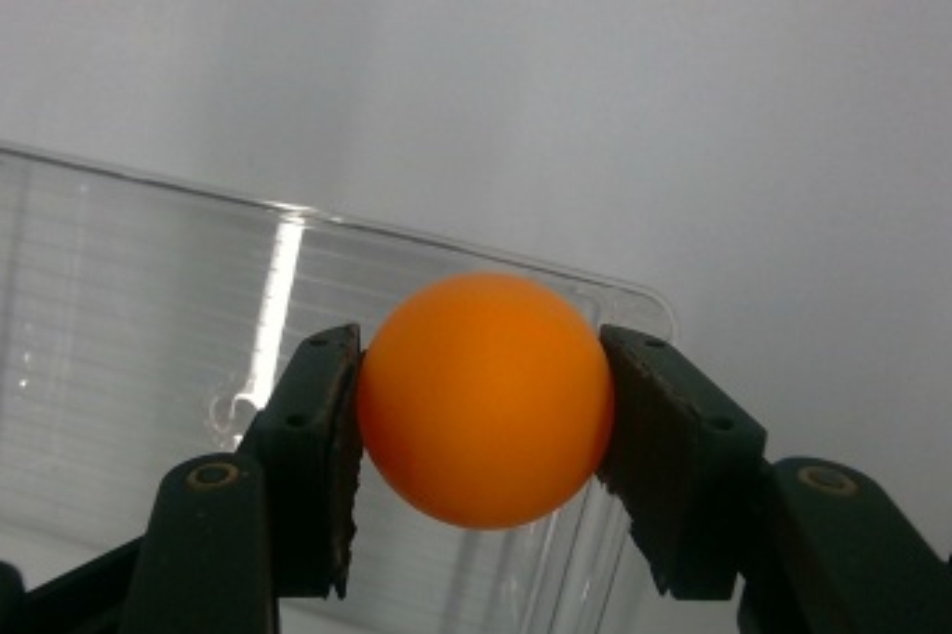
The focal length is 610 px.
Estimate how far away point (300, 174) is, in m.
0.23
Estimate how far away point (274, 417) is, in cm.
7.2
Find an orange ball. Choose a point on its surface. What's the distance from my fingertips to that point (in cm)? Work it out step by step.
Where the fingertips would meet: pixel (478, 375), depth ~ 11.4 cm
Orange ball: pixel (487, 378), depth ~ 7.8 cm
Forward = object depth - fingertip depth = 7.8 - 11.4 = -3.6 cm
Right of the fingertips ~ -0.2 cm
Down from the fingertips ~ -0.2 cm
Distance = sqrt(forward**2 + right**2 + down**2) = sqrt((-3.6)**2 + (-0.2)**2 + (-0.2)**2) = 3.6 cm
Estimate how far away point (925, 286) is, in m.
0.20
